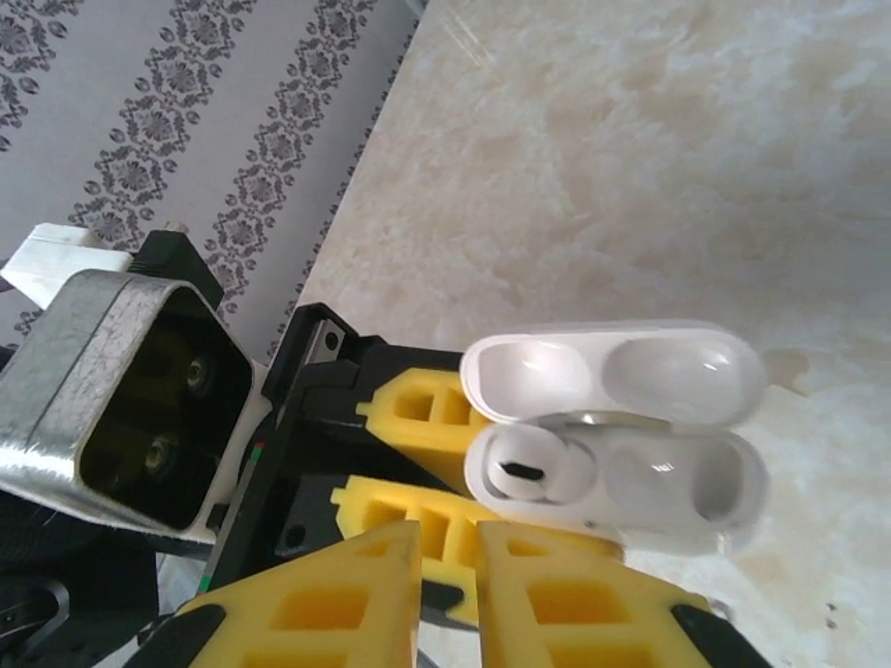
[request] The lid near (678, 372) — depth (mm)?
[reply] 105
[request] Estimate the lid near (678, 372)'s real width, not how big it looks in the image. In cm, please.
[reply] 1.8
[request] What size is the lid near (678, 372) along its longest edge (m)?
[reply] 0.059
